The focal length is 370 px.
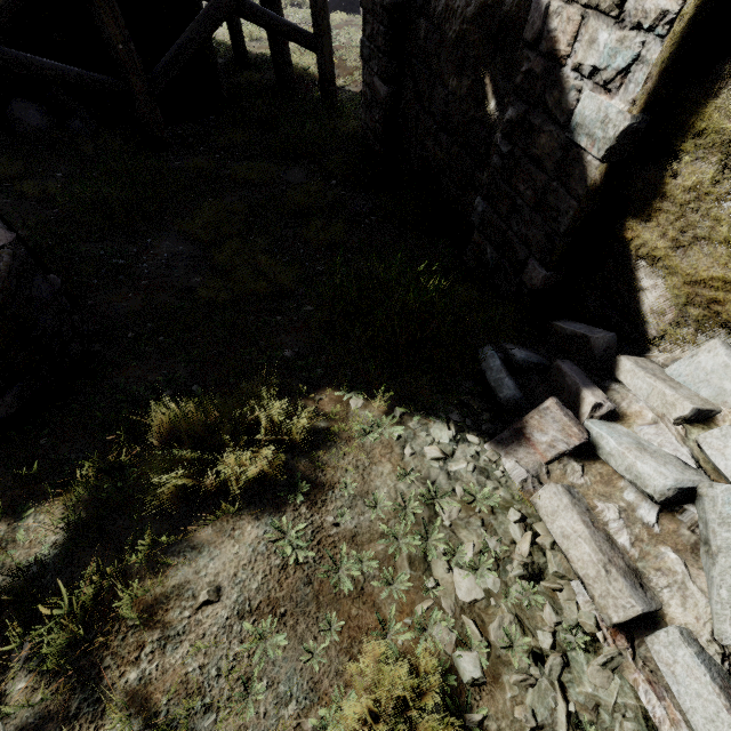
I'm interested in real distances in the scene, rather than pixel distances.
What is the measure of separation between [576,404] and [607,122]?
1.98 metres

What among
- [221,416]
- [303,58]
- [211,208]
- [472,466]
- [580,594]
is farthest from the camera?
[303,58]

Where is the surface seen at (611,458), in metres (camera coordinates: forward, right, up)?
(2.29, 1.54, -0.58)

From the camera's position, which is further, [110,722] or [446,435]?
[446,435]

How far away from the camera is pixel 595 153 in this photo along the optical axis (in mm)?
2664

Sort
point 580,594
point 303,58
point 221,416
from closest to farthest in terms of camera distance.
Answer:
point 580,594 < point 221,416 < point 303,58

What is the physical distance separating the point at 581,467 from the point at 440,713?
62.7 inches

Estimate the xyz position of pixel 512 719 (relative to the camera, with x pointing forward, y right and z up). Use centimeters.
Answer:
(165, 66, -159)

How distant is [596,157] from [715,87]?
65cm

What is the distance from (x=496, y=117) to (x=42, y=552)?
5.36m

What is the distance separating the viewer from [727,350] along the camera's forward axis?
239cm

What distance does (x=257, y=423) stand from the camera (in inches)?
108

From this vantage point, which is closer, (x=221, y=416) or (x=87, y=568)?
(x=87, y=568)

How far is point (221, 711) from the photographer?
1628mm

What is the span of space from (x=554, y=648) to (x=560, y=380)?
70.4 inches

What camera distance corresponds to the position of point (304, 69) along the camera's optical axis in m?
12.4

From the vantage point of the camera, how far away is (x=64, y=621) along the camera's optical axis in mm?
1747

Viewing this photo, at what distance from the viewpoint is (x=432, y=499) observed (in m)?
2.39

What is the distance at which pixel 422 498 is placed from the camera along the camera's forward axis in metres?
2.38

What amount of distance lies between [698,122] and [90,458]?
4563 mm

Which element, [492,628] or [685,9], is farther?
[685,9]

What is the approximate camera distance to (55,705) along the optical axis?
5.30 ft

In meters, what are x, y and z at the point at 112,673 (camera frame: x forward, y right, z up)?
(1.71, -1.18, -1.44)
